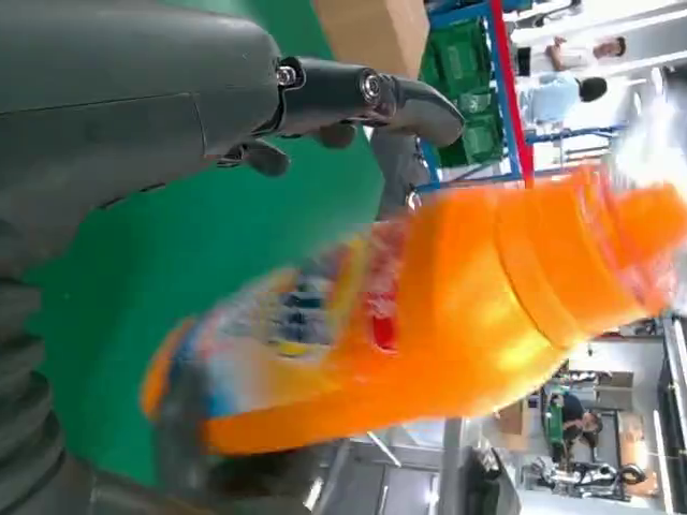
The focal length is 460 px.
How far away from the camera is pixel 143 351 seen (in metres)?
0.371

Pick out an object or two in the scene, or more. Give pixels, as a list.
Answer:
- bottle (450, 311)

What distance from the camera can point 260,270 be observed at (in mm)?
519

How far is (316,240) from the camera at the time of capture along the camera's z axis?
0.644m

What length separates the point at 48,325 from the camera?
30.4 centimetres

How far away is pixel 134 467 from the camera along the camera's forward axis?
35.3cm
